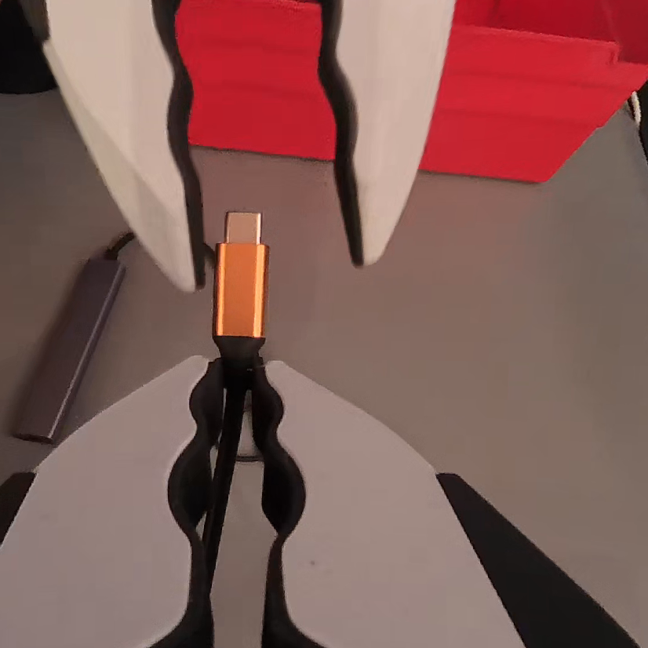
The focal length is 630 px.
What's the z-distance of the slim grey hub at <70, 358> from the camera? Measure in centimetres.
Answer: 29.6
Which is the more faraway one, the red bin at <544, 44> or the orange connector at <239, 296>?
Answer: red bin
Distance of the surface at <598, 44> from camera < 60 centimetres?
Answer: yes
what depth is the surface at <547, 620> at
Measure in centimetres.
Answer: 7.4
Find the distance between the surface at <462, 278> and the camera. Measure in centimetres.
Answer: 39.4
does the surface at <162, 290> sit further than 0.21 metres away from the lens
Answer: yes
